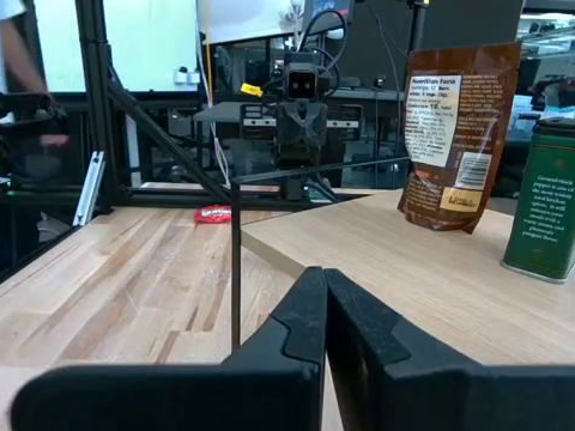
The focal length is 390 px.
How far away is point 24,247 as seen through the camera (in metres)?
0.61

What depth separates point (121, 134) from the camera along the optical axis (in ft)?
2.46

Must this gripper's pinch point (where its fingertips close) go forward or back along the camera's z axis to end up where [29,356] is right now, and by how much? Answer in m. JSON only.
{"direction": "forward", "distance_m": 0.243}

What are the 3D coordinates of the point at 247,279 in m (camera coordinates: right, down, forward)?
(-0.052, 0.083, 0.503)

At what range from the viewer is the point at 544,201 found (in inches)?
8.17

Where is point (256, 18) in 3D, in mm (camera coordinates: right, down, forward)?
(-247, -1581, 3103)

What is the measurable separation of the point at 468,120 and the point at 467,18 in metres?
1.63

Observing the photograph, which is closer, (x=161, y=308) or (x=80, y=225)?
(x=161, y=308)

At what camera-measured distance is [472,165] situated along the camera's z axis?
254mm

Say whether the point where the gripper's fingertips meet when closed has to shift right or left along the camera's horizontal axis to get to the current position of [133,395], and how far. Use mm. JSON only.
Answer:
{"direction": "left", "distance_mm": 24}

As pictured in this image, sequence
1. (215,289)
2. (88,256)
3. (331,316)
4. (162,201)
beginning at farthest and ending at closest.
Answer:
(162,201) > (88,256) > (215,289) > (331,316)

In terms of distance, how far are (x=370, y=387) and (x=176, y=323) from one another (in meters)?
0.38

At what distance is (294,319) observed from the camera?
0.07m

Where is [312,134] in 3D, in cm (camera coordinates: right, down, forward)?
(3.4, -11.4, 54.8)

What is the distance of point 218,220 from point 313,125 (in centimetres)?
26.0

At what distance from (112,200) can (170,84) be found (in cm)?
231.5

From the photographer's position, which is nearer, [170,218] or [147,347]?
[147,347]

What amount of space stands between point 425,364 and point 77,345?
39.6 centimetres

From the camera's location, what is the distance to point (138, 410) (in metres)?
0.04

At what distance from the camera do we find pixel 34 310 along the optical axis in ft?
1.38

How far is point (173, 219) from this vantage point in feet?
2.31

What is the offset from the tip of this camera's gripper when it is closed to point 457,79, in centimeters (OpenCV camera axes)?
(10.1, -10.9, 14.5)

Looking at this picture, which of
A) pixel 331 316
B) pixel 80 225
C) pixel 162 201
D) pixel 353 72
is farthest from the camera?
pixel 353 72

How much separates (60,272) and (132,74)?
252.7cm

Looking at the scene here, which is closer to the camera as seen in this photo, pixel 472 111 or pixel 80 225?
pixel 472 111

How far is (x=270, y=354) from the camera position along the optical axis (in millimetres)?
60

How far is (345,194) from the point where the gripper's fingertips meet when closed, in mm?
749
